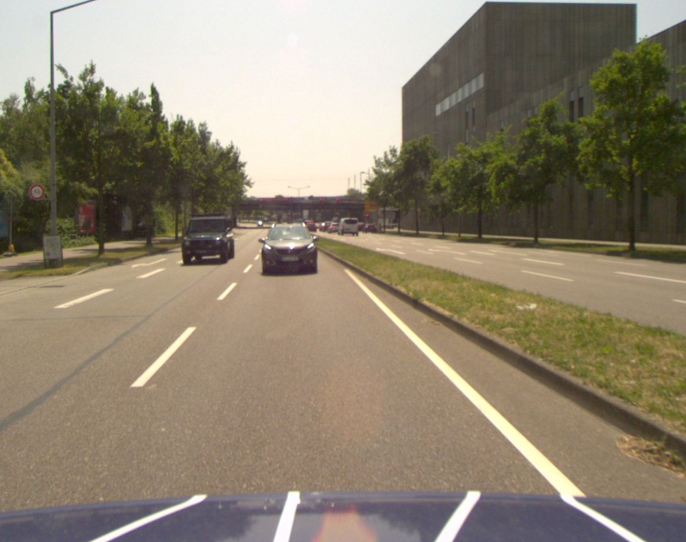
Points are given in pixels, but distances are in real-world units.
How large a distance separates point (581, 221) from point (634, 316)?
38.3m

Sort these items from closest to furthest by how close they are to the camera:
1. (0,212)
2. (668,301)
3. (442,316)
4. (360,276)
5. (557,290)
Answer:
(442,316) → (668,301) → (557,290) → (360,276) → (0,212)

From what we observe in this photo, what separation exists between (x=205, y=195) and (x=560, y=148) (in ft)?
119

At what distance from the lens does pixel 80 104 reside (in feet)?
68.9

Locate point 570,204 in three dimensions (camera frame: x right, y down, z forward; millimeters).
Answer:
(18526, -5734, 46137)

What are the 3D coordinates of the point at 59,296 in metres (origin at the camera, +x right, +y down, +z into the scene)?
(-7.01, 0.63, 12.50)

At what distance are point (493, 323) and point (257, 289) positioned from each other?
7058 mm

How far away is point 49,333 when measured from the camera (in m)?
8.33

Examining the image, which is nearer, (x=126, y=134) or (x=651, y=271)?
(x=651, y=271)

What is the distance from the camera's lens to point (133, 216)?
5341cm

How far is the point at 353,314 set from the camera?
31.5ft

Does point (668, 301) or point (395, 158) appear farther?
point (395, 158)

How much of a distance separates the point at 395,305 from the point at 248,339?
362 centimetres

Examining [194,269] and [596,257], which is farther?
[596,257]

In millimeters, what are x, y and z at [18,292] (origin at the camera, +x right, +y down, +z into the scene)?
(-8814, 572, 13593)

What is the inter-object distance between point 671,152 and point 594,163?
4213 mm

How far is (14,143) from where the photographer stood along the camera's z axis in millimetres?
44537

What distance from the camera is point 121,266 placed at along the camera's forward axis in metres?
21.7

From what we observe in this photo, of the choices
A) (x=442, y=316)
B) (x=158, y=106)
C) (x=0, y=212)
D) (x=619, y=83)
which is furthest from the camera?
(x=158, y=106)

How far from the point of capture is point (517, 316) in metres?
7.94

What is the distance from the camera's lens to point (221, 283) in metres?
14.8

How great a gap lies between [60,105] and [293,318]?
17.7m

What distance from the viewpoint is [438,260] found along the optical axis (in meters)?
21.8
